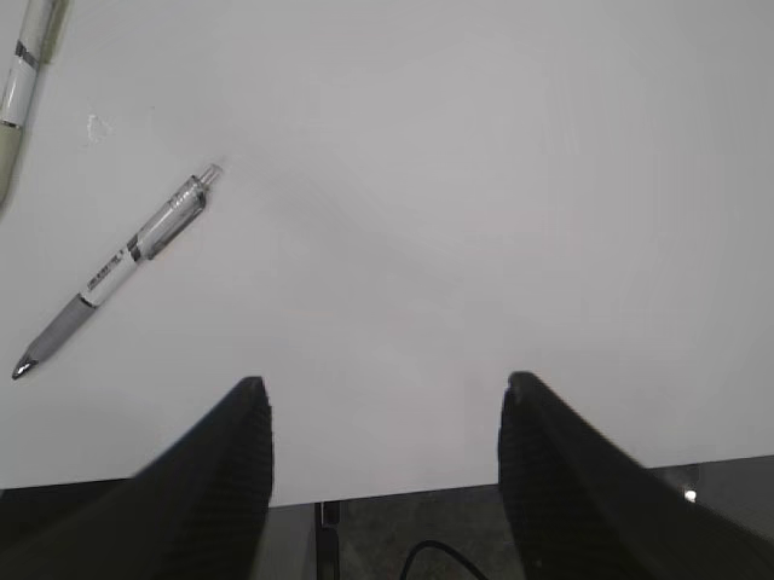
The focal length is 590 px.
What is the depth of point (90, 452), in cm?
32.1
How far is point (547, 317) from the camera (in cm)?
34.4
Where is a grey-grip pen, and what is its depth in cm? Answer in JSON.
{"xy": [111, 277], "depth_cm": 30.7}
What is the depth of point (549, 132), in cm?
33.6
